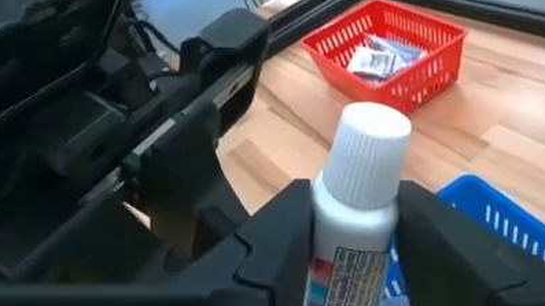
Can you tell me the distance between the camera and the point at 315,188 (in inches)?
4.15

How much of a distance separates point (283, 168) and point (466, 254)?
1.207 feet

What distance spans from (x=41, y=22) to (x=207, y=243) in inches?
3.11

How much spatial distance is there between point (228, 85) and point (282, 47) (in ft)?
1.493

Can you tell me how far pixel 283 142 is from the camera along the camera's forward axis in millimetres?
465

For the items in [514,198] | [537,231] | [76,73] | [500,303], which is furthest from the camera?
[514,198]

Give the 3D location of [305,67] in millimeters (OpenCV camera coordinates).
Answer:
(43, -108, 559)

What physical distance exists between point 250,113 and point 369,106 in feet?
1.415

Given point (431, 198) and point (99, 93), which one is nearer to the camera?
point (431, 198)

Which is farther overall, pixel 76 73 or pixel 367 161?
pixel 76 73

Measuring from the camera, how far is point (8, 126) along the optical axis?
0.128 m

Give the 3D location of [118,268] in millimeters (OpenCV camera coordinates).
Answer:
(-41, 31, 127)

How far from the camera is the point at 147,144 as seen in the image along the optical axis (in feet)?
0.492

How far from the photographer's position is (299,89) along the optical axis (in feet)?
1.730

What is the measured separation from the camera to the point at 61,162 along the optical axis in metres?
0.125

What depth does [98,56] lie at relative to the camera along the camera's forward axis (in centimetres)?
13.5

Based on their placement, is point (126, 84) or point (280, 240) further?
point (126, 84)

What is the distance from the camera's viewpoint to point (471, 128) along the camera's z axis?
14.84 inches

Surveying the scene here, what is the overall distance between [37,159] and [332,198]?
3.20 inches

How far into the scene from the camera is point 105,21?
0.124 m

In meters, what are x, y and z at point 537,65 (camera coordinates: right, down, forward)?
(0.257, -0.085, 0.403)

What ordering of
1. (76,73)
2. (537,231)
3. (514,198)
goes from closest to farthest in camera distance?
(76,73) → (537,231) → (514,198)

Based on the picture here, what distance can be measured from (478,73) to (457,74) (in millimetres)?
26
